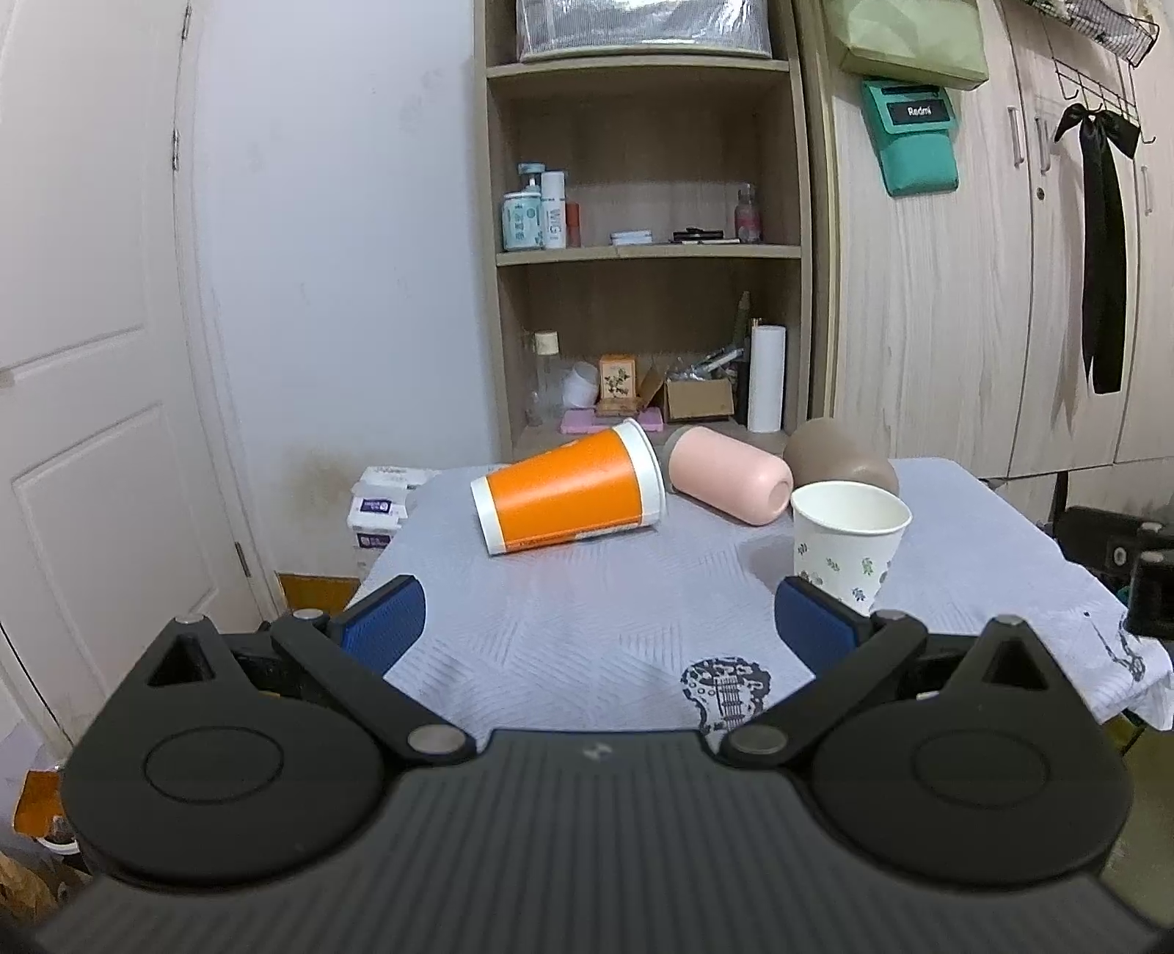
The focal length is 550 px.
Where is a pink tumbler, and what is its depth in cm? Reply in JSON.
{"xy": [706, 465], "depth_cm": 46.4}
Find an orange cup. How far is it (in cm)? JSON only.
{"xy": [596, 485], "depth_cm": 40.8}
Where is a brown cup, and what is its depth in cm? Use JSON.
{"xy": [821, 448], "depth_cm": 43.4}
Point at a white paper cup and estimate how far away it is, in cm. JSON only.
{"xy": [845, 541], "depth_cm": 28.3}
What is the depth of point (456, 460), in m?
1.27
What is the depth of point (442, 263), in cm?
111.4
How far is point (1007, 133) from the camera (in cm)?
57.8
